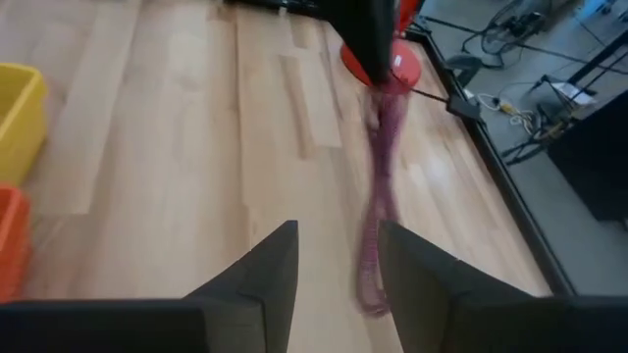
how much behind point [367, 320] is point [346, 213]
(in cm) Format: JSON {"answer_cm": 6.2}
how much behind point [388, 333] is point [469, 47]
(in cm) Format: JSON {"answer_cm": 252.3}
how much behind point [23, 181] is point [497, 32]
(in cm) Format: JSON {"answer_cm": 245.9}
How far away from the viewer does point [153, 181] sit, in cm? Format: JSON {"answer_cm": 31.9}
